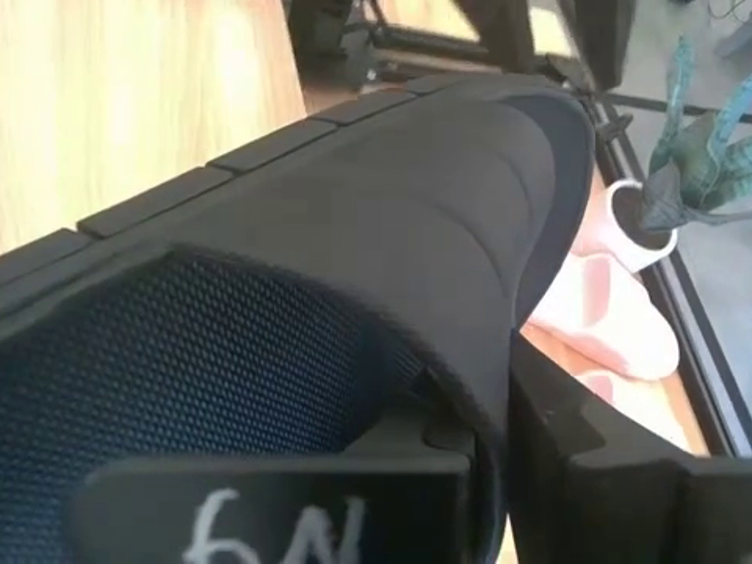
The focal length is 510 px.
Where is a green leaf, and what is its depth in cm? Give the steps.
Position in the image: (680, 69)
Edge pixels: (657, 170), (687, 42)
Span in pixels = √((687 - 657)² + (170 - 42)²) = 131 px
Actual span ≈ 11.4 cm
Depth = focal length · actual span / span in pixels = 510 · 11.4 / 131 = 44.4 cm
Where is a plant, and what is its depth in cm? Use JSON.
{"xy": [705, 171], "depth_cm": 42.5}
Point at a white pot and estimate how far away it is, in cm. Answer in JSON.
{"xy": [600, 237], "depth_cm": 53.5}
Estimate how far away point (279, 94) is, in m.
0.327
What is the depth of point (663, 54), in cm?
290.9
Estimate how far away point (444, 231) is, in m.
0.091
